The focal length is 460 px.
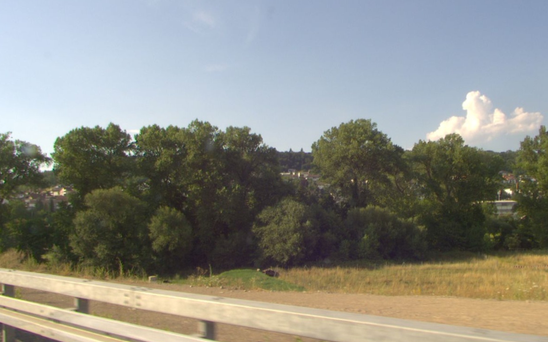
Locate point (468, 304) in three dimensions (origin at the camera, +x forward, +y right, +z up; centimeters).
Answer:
(1252, 561, -369)

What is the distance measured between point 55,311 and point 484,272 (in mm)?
71964

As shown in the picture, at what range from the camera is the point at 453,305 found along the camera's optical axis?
12.4 meters

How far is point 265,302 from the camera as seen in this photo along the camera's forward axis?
13003 mm

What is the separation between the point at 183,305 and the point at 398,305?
604cm

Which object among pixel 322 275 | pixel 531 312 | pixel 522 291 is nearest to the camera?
pixel 531 312

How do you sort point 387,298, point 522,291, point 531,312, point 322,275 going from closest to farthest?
1. point 531,312
2. point 387,298
3. point 522,291
4. point 322,275

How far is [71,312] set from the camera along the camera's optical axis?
11.7 metres

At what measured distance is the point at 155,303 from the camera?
13240mm

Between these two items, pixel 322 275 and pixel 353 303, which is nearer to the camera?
pixel 353 303

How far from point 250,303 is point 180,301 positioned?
82.6 inches

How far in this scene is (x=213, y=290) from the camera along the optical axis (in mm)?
15595

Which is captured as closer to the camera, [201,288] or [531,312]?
[531,312]

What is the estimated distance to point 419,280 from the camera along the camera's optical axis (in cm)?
6534

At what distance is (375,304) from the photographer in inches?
493

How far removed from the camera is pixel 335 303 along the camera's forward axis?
12.7 m

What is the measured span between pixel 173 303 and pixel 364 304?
17.9ft

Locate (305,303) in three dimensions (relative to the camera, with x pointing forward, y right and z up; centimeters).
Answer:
(1276, 89, -363)

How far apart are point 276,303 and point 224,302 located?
1537mm

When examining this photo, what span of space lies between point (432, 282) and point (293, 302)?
55.4m

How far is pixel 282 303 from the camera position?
12821 mm

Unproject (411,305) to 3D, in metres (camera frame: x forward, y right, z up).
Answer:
(12.29, 3.83, -3.62)
